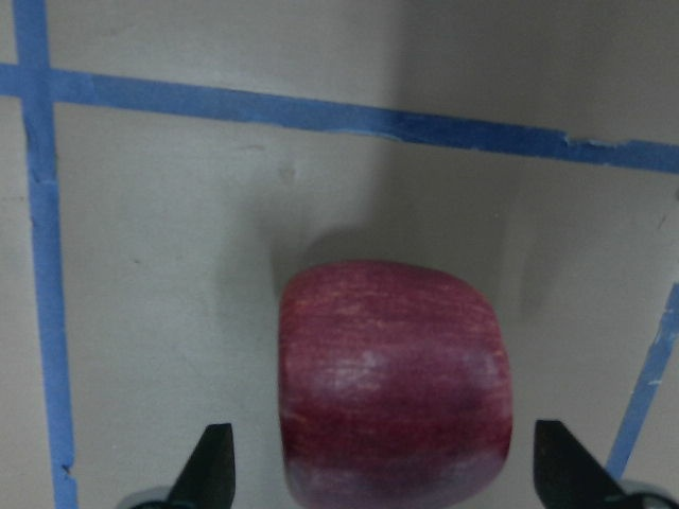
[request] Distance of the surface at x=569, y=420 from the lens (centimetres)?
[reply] 21.5 centimeters
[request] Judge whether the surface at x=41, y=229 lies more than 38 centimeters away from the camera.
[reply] no
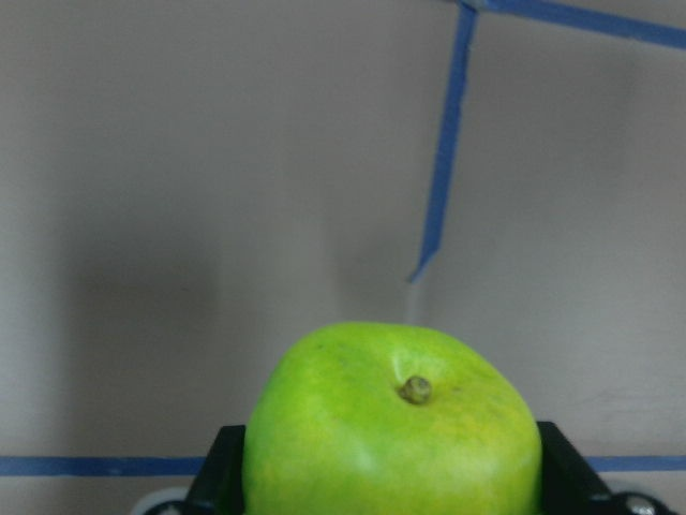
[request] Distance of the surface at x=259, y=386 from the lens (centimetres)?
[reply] 25.1 centimeters
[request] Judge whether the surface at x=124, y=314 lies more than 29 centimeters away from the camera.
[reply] no
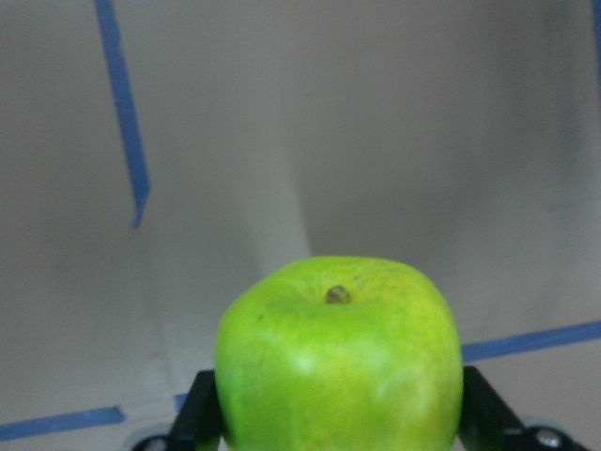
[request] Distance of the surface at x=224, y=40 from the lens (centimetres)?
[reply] 23.3 centimeters
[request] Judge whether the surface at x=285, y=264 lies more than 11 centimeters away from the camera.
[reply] yes
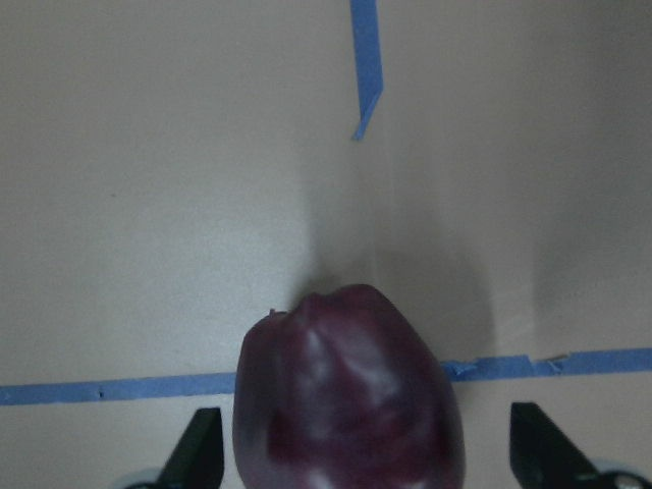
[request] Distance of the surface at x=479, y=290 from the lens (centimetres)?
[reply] 19.3 centimeters
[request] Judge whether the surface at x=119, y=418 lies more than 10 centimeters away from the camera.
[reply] yes
